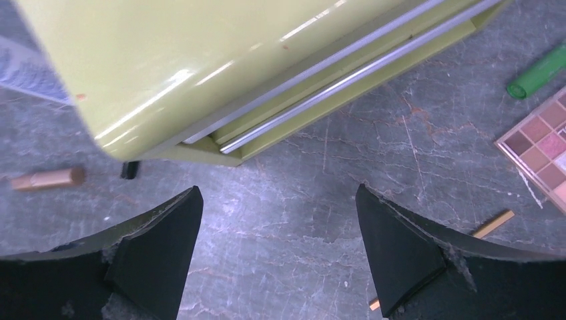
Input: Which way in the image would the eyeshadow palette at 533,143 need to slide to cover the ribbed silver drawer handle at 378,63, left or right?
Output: left
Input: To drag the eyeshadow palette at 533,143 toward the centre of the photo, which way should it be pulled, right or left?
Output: left
